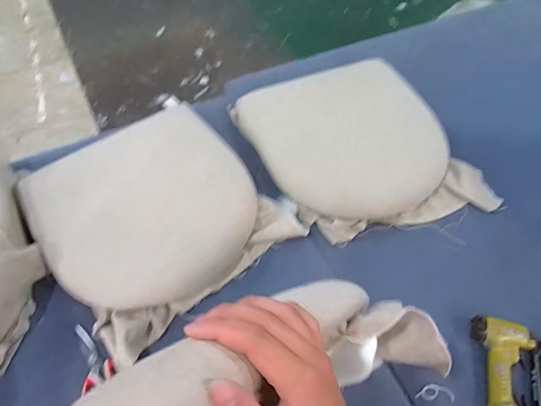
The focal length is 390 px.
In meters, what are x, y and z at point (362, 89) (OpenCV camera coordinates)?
(0.237, -0.292, 0.982)

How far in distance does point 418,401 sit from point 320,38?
246.3 centimetres

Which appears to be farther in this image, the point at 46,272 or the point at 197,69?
the point at 197,69

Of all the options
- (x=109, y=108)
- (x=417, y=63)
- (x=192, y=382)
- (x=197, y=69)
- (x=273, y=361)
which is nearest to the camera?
(x=192, y=382)

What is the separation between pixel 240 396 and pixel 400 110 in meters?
0.846

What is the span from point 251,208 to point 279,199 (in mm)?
93

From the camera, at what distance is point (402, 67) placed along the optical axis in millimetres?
1271

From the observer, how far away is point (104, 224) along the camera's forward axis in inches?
31.52

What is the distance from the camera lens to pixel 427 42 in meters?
1.322

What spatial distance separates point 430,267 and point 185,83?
185.5 centimetres

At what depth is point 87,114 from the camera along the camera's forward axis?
2.099 meters

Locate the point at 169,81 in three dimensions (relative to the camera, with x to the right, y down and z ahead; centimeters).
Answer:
(-58.7, -71.1, 227.2)

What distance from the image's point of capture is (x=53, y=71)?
235.4cm

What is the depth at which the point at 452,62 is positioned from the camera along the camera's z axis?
1245mm

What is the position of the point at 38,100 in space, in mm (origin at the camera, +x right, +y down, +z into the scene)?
(-1293, -575, 2199)

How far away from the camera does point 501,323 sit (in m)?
0.708

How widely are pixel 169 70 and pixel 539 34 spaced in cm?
186.3

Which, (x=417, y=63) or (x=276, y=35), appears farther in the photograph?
(x=276, y=35)

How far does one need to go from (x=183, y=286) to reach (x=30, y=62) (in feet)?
7.688

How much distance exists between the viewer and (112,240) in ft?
2.586

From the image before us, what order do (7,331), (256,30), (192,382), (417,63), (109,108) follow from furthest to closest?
1. (256,30)
2. (109,108)
3. (417,63)
4. (7,331)
5. (192,382)

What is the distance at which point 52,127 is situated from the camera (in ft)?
6.704

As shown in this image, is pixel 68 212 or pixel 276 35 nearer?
pixel 68 212
